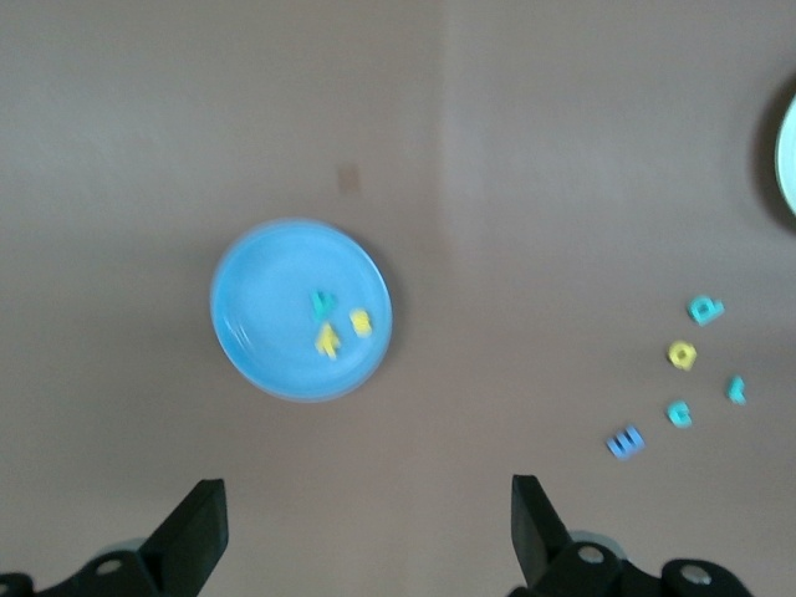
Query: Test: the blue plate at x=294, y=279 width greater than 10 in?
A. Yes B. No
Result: B
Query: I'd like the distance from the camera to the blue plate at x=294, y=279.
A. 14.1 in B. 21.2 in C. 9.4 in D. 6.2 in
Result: B
